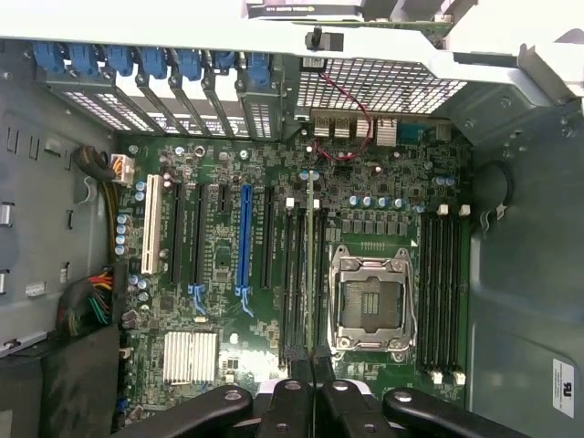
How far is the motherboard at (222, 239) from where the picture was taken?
~325 mm.
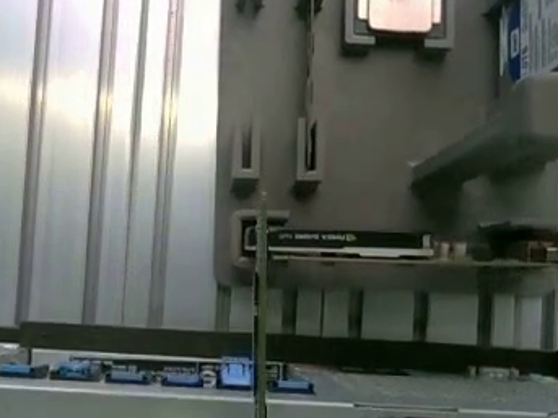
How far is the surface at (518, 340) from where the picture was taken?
~396 mm.
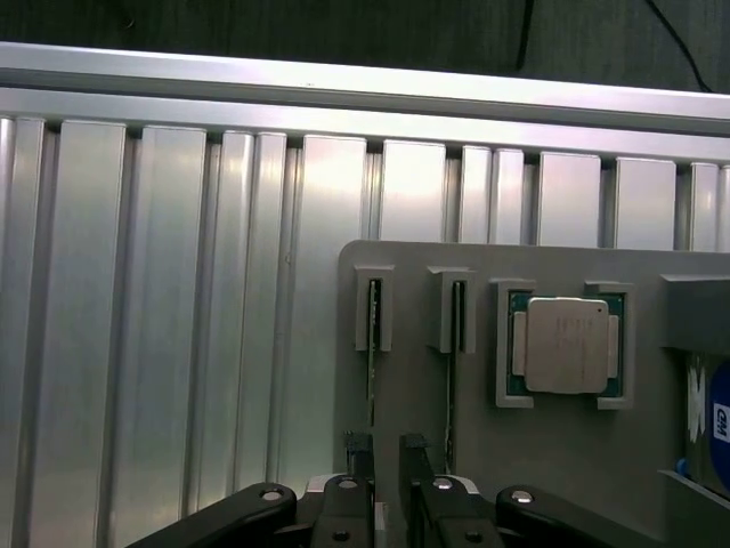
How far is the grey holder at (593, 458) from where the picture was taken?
~214 mm.
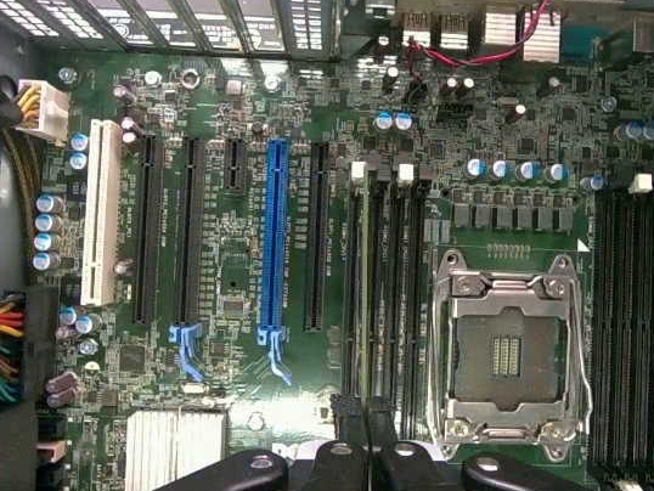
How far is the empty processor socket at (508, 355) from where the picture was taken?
~234 mm.
